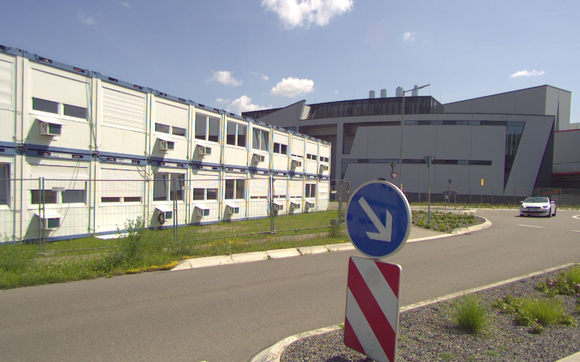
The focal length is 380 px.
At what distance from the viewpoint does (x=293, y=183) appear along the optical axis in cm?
2696

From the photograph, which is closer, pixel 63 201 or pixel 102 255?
pixel 102 255

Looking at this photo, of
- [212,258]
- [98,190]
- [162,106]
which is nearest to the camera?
[212,258]

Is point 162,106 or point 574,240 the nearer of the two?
point 574,240

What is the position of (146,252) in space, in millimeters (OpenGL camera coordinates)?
(-2902, -1393, -7438)

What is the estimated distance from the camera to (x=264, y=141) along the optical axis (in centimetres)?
2360

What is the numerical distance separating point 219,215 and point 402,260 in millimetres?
12484

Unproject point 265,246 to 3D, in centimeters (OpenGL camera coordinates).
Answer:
(-59, -150, -908)

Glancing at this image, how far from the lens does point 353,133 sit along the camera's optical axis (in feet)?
222

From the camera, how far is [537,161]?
6458 centimetres

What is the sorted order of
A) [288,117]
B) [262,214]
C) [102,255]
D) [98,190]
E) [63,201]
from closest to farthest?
[102,255] → [63,201] → [98,190] → [262,214] → [288,117]

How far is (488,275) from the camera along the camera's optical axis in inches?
285

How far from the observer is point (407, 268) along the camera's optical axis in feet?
25.2

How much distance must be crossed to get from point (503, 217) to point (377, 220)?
73.9 feet

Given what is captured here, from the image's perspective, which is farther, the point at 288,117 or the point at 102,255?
the point at 288,117

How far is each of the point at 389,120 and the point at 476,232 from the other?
54826 mm

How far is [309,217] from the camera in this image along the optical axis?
22882 millimetres

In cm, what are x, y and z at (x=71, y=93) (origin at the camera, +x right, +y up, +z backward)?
(-727, 281, -1228)

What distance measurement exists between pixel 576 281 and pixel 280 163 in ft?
65.4

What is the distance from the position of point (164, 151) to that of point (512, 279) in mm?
13406

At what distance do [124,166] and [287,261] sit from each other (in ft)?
30.0

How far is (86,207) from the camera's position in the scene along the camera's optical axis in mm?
12793

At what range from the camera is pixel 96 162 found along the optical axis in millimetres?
13109
